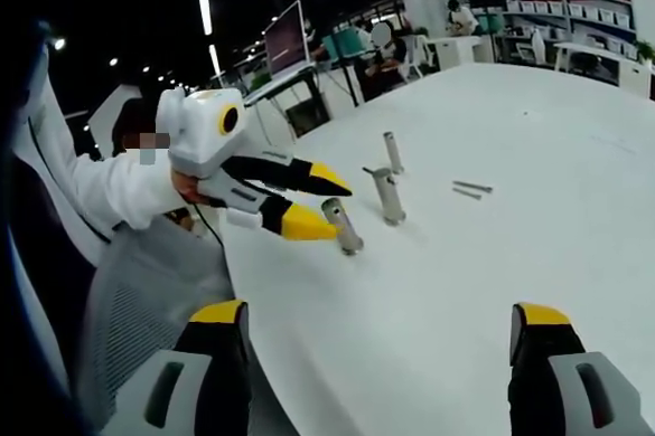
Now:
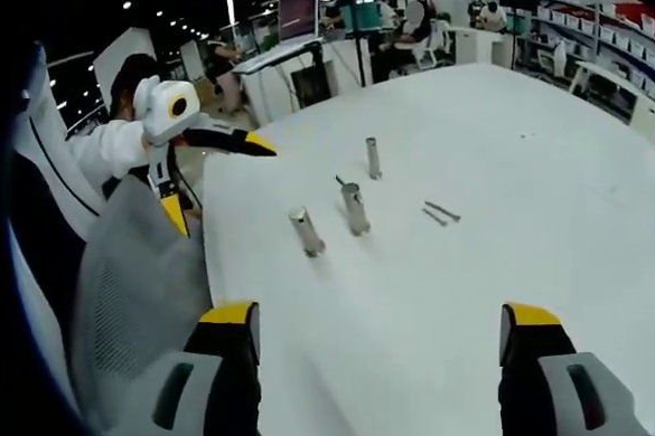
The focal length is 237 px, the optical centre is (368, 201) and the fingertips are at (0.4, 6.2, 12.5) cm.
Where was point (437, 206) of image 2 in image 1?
[465, 183]
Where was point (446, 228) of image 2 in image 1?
[480, 201]
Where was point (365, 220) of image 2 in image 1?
[400, 209]
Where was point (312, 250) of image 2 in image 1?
[351, 249]
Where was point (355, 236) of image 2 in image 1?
[392, 226]
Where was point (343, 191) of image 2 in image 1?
[374, 177]
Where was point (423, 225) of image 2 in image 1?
[457, 202]
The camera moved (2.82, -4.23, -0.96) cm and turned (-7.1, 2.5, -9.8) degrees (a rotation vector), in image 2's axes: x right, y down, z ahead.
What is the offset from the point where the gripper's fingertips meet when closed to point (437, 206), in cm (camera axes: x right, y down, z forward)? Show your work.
In image 1: (465, 183)
Lens distortion: small
Without the rotation = (465, 183) rotated by (7.1, -2.5, 9.8) degrees = (458, 170)
Shift in y = 170 - 206 = -36 px
Pixels from centre = 170 - 201 = -31 px
Depth = (focal length × move down - pixels from centre × move ahead) / shift = (237 × (-4.23) - (-31) × (-0.96)) / (-36) = (-1002.51 - 29.76) / (-36) = -1032.27 / (-36) = 28.7 cm
Right of the camera ≈ 8.6 cm
Down from the camera ≈ 0.6 cm
From the fingertips = (right, down, depth) - fingertips = (8.6, 0.6, 28.7) - (0.4, 6.2, 12.5) = (8.2, -5.6, 16.2) cm
Would closing now pinch that exact spot? no
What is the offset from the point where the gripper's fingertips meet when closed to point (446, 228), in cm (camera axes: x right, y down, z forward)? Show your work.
In image 1: (480, 201)
Lens distortion: small
Without the rotation = (480, 201) rotated by (7.1, -2.5, 9.8) degrees = (469, 190)
Shift in y = 190 - 228 = -38 px
Pixels from centre = 190 - 201 = -11 px
Depth = (focal length × move down - pixels from centre × move ahead) / shift = (237 × (-4.23) - (-11) × (-0.96)) / (-38) = (-1002.51 - 10.56) / (-38) = -1013.07 / (-38) = 26.7 cm
Right of the camera ≈ 9.1 cm
Down from the camera ≈ 3.2 cm
From the fingertips = (right, down, depth) - fingertips = (9.1, 3.2, 26.7) - (0.4, 6.2, 12.5) = (8.7, -3.0, 14.2) cm
Would closing now pinch that exact spot? no
